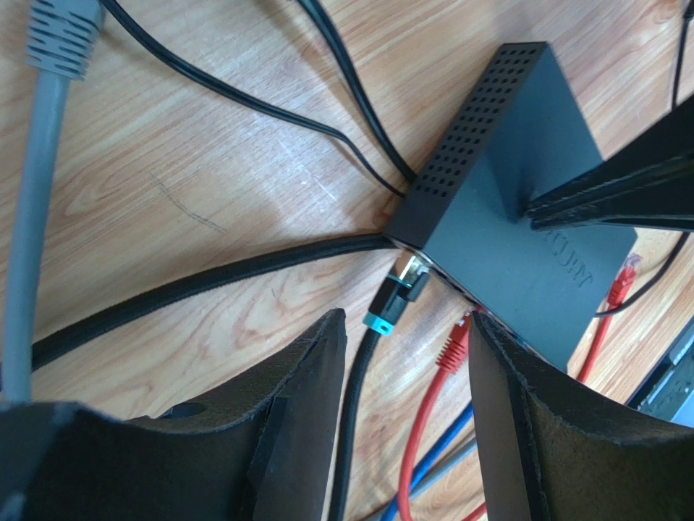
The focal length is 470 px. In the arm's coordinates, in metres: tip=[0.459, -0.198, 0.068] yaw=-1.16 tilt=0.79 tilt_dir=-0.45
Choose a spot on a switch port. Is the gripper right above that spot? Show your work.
Switch port: at (449, 273)
Spot straight below the gripper: (325, 271)
Offset right in the image ≈ 0.039 m
Offset up in the image ≈ 0.000 m
Image right, in the arm's axes = (cos(yaw), sin(yaw)) = (cos(-1.16), sin(-1.16)) = (0.399, -0.917)
Image up, in the arm's axes = (-sin(yaw), cos(yaw)) = (0.917, 0.399)
Move = offset right × image right + offset up × image up = 0.039 × (0.399, -0.917) + 0.000 × (0.917, 0.399) = (0.016, -0.036) m
Target = tip + move = (0.459, -0.198) + (0.016, -0.036) = (0.475, -0.234) m
Length of the move = √(0.016² + (-0.036)²) = 0.039 m
Lined up (within 0.02 m)? 0.039 ≥ 0.02, so no
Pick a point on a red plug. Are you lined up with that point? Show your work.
Red plug: at (453, 346)
Spot straight below the gripper: (325, 271)
Offset right in the image ≈ 0.054 m
Offset up in the image ≈ -0.045 m
Image right, in the arm's axes = (cos(yaw), sin(yaw)) = (cos(-1.16), sin(-1.16)) = (0.399, -0.917)
Image up, in the arm's axes = (-sin(yaw), cos(yaw)) = (0.917, 0.399)
Move = offset right × image right + offset up × image up = 0.054 × (0.399, -0.917) + (-0.045) × (0.917, 0.399) = (-0.020, -0.067) m
Target = tip + move = (0.459, -0.198) + (-0.020, -0.067) = (0.439, -0.265) m
Length of the move = √((-0.020)² + (-0.067)²) = 0.070 m
Lined up (within 0.02 m)? 0.070 ≥ 0.02, so no
